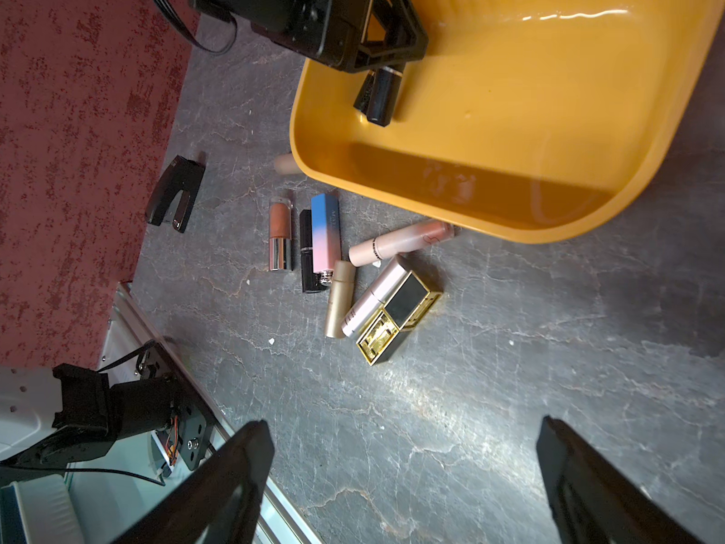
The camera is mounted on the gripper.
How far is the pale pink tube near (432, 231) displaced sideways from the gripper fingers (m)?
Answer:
right 0.022 metres
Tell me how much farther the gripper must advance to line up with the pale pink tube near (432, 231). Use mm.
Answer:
153 millimetres
